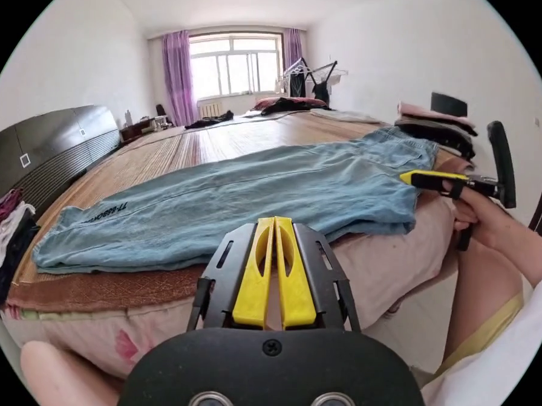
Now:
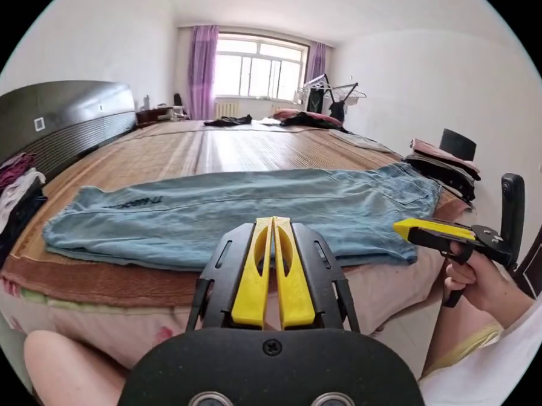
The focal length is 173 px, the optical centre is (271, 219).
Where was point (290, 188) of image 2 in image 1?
[256, 169]
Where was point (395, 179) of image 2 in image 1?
[383, 144]
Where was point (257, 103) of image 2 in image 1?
[241, 99]
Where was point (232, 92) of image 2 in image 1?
[213, 93]
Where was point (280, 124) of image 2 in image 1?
[262, 113]
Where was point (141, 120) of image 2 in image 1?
[126, 137]
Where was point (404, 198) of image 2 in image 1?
[394, 162]
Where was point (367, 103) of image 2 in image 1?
[350, 80]
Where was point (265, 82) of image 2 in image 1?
[245, 77]
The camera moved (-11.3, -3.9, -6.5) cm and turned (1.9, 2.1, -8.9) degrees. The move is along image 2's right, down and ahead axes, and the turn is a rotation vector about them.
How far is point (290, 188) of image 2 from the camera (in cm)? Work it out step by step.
Same point in image 1: (256, 169)
Lens distortion: small
Without the rotation = (256, 169) rotated by (-1.9, -2.1, 8.9) degrees = (257, 173)
Parallax in x = 257 - 290 = -33 px
Pixels from centre = 257 - 271 = -14 px
Depth = (focal length * move right - pixels from centre * move ahead) / parallax = (173 * (-11.3) - (-14) * (-6.5)) / (-33) = (-1954.9 - 91) / (-33) = -2045.9 / (-33) = 62.0 cm
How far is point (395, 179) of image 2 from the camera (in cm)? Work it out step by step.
Same point in image 1: (383, 144)
Lens distortion: too large to triangulate
Estimated depth: about 80.6 cm
